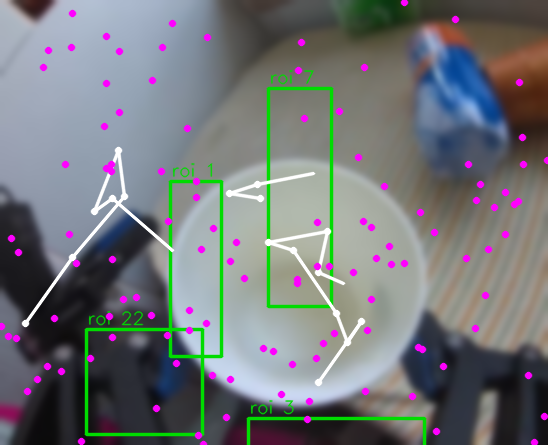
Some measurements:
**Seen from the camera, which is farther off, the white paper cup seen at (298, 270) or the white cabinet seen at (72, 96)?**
The white cabinet.

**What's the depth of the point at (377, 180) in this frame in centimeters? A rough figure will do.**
Roughly 21cm.

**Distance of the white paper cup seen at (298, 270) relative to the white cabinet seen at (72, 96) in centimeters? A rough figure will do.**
Roughly 47cm.

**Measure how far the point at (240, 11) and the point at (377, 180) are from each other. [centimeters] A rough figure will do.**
Roughly 51cm.

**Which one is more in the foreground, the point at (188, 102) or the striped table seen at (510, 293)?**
The striped table seen at (510, 293).

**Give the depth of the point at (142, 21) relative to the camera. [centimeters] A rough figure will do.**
Roughly 37cm.

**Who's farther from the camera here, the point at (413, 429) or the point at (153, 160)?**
The point at (153, 160).

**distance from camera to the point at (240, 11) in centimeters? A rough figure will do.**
Roughly 47cm.

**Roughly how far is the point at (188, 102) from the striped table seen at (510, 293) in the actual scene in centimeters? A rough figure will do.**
Roughly 54cm.

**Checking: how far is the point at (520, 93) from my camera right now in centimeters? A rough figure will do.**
Roughly 11cm.

